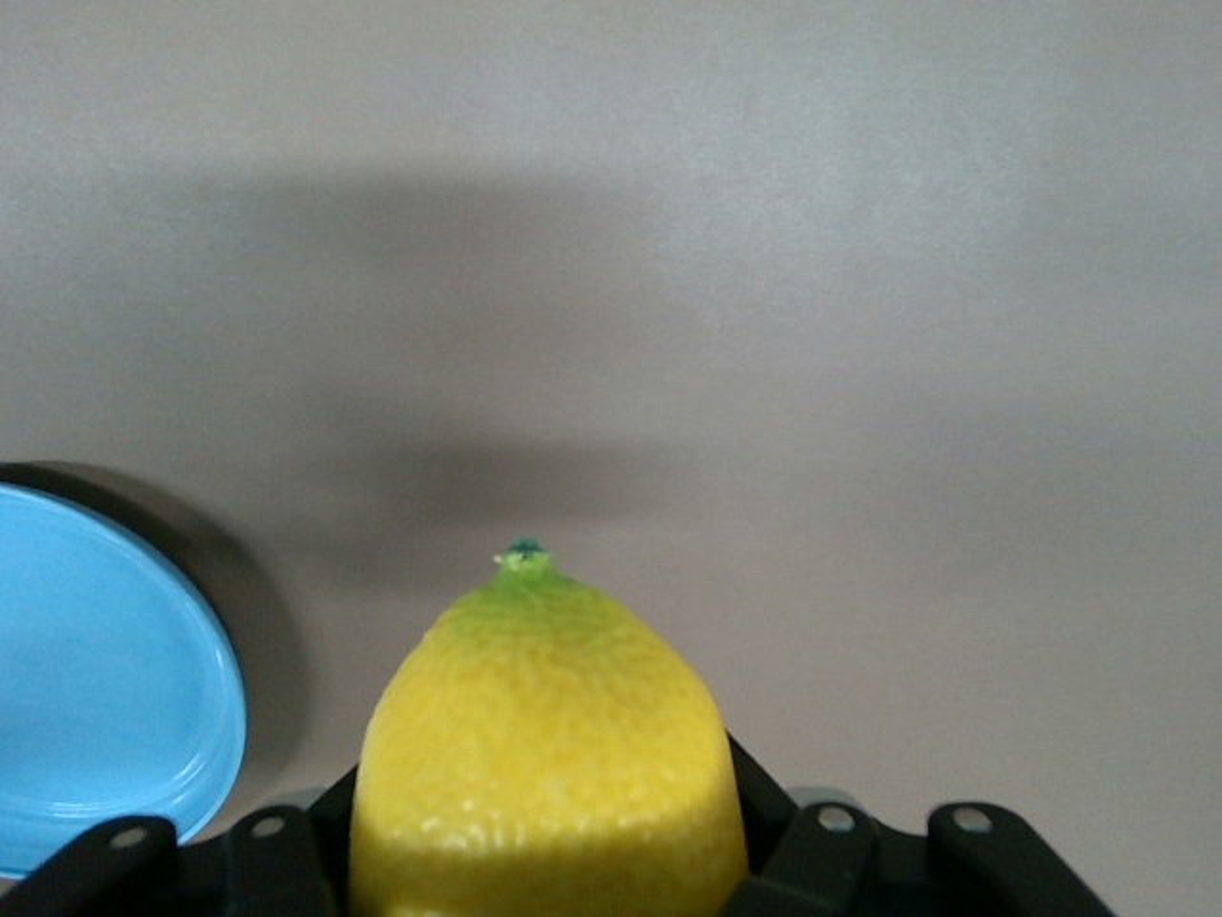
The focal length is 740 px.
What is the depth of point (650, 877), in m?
0.090
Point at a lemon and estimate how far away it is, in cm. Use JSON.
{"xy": [545, 774], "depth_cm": 9.2}
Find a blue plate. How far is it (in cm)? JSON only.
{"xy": [121, 679], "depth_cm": 32.7}
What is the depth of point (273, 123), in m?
0.263
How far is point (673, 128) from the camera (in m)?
0.266
